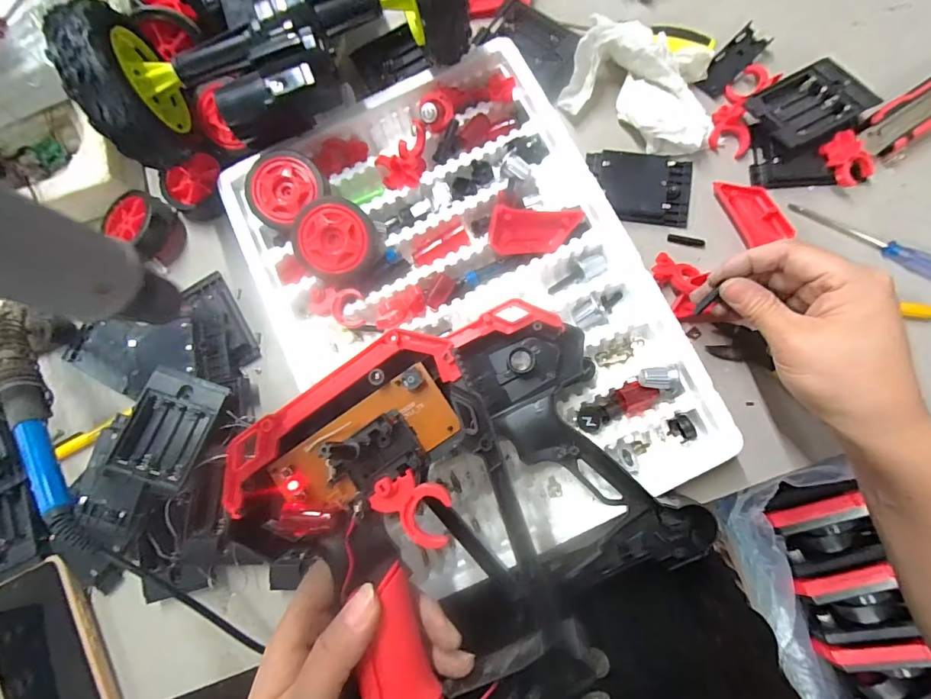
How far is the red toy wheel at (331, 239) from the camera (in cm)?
31.1
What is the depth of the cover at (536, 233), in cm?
31.1
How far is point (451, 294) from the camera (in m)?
0.291
